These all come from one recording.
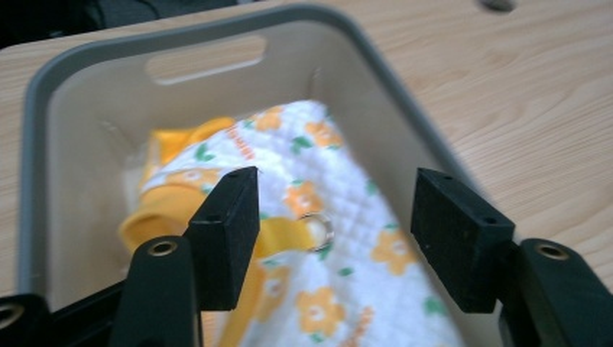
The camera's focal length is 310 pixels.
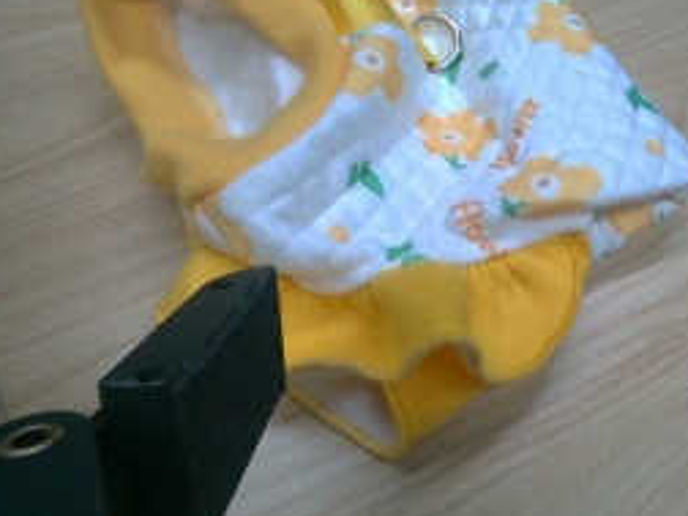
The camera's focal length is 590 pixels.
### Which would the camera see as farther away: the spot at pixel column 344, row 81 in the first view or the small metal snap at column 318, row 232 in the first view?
The spot at pixel column 344, row 81 in the first view lies farther out.

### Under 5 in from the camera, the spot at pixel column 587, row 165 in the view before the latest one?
no

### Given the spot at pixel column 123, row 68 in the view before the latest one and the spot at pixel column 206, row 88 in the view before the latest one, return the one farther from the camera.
The spot at pixel column 206, row 88 in the view before the latest one is farther.

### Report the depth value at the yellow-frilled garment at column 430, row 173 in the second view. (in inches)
Roughly 7.3 in.

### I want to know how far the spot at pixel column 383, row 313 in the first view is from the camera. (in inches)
6.8 in from the camera.

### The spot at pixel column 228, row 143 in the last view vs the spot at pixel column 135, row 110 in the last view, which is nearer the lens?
The spot at pixel column 228, row 143 in the last view sits closer.

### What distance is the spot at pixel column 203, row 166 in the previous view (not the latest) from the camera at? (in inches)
Roughly 7.9 in.

